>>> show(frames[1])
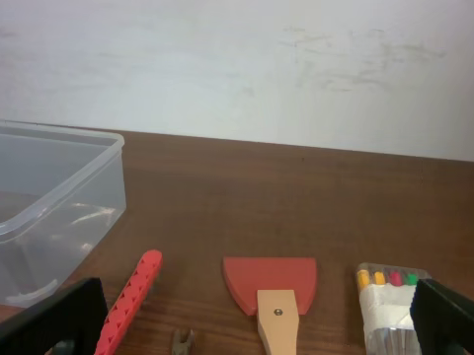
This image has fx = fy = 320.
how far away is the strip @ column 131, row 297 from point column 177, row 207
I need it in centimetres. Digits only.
16.8
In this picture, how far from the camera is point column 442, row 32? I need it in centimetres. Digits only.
48.7
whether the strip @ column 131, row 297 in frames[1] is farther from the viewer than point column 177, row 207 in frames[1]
nope
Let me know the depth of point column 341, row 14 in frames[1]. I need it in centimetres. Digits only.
50.1
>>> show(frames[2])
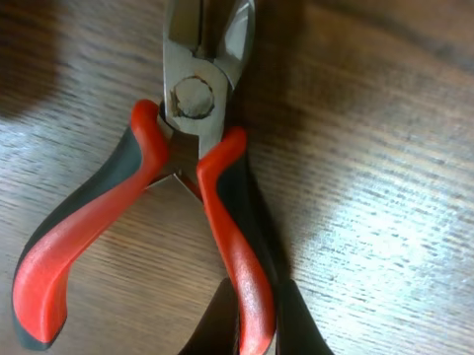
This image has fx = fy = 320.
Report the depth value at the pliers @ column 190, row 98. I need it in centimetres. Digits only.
7.0
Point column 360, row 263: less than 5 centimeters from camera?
nope
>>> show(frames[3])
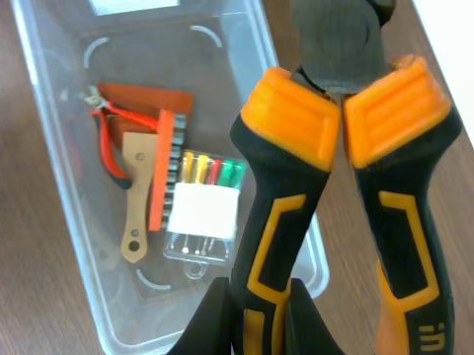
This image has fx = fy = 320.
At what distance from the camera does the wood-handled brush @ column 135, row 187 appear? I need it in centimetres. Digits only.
32.3
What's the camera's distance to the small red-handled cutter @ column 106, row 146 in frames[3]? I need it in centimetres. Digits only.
31.3
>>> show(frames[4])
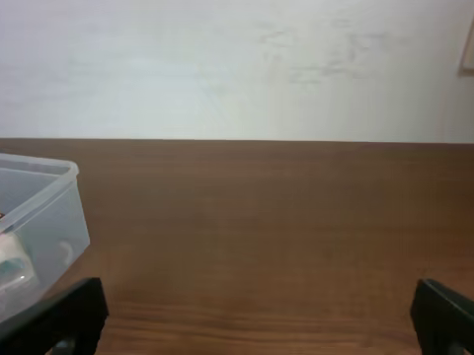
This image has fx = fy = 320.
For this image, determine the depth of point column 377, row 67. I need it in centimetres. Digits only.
54.2
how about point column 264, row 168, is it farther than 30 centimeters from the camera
yep
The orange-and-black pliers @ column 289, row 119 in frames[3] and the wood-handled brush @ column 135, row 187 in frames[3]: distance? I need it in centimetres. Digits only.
28.6
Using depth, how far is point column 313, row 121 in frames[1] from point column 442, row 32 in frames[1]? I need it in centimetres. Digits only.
24.7
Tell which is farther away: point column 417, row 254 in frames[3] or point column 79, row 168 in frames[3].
point column 79, row 168 in frames[3]
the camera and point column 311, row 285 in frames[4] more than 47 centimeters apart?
nope
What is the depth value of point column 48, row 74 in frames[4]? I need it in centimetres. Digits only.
61.5
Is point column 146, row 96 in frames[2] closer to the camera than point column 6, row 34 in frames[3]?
yep
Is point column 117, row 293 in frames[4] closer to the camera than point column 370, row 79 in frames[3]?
nope
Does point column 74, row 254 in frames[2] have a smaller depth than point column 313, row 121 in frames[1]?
yep
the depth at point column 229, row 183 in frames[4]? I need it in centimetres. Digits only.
48.7
